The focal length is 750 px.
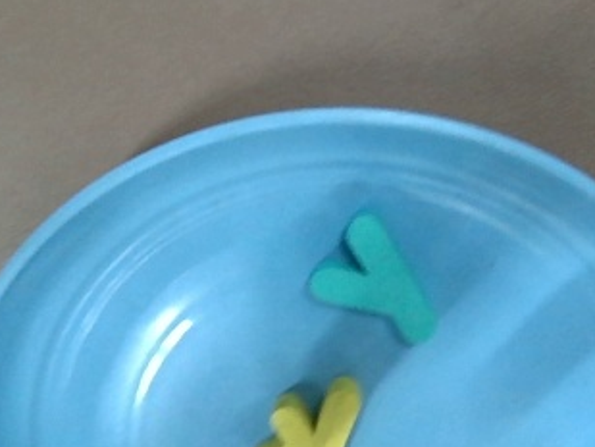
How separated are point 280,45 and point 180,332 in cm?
7.4

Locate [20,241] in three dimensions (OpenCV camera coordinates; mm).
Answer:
(-69, 5, 190)

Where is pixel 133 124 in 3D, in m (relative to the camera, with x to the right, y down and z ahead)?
(-0.039, -0.023, 0.182)

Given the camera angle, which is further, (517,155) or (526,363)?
(526,363)

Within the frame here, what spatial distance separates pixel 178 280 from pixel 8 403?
0.053 metres

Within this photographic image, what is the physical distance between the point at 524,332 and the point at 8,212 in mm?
132

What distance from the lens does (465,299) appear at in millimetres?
183

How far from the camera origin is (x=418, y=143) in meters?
0.162

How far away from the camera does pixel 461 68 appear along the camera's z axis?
17.5cm

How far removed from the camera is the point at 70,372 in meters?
0.190

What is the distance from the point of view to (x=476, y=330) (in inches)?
7.29

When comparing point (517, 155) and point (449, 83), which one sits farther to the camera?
point (449, 83)

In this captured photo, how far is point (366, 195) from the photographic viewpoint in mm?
176

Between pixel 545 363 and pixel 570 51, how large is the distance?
0.076m

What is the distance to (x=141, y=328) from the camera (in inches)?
7.42

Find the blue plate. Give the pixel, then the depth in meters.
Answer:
(95, 359), 0.190 meters

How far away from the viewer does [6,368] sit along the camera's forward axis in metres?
0.182
